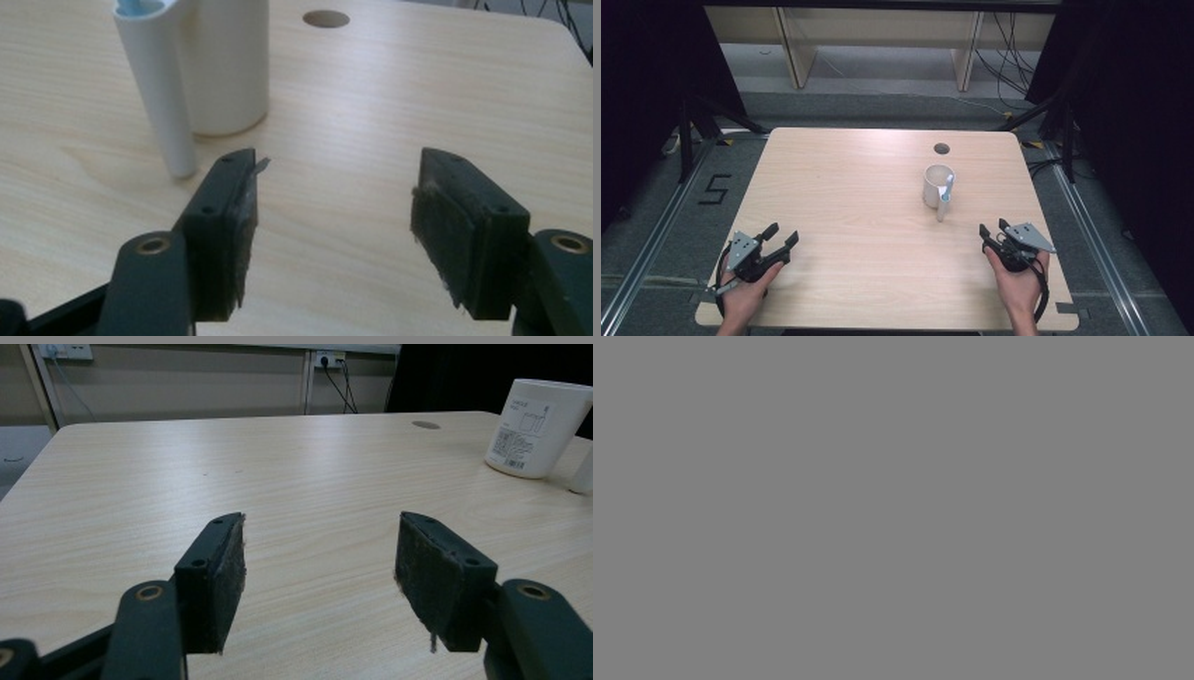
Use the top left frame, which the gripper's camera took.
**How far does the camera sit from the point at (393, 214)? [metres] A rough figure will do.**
0.21 m

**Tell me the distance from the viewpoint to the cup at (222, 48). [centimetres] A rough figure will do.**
20 cm

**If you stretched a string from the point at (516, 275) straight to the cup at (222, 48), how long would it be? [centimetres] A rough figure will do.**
18 cm

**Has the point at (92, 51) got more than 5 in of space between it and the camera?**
yep

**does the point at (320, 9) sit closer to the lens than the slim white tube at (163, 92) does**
nope

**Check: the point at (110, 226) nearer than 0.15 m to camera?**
nope

